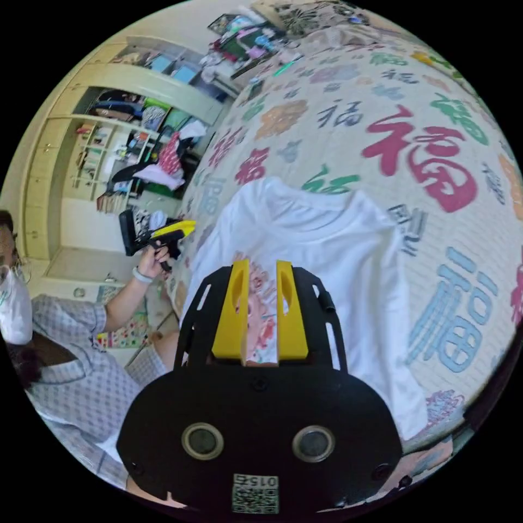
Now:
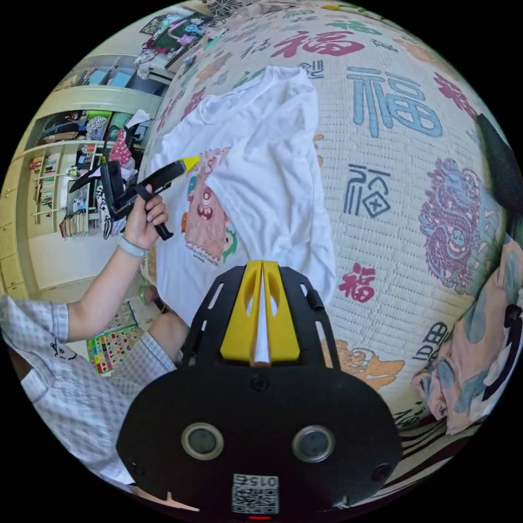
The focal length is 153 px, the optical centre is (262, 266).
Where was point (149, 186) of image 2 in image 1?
moved
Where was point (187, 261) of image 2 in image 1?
hidden
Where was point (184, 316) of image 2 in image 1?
hidden
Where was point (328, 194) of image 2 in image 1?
hidden
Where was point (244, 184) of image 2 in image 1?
hidden
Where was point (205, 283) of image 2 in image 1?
hidden
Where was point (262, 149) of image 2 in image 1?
hidden
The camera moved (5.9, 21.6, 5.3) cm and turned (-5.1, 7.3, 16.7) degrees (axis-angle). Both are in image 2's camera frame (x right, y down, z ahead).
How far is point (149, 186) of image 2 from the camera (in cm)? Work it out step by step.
Same point in image 1: it moved, so can't triangulate
Depth by eye ≈ 21.7 cm
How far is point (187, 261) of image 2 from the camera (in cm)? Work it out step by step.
Same point in image 1: hidden, so can't triangulate
Depth by eye ≈ 37.5 cm
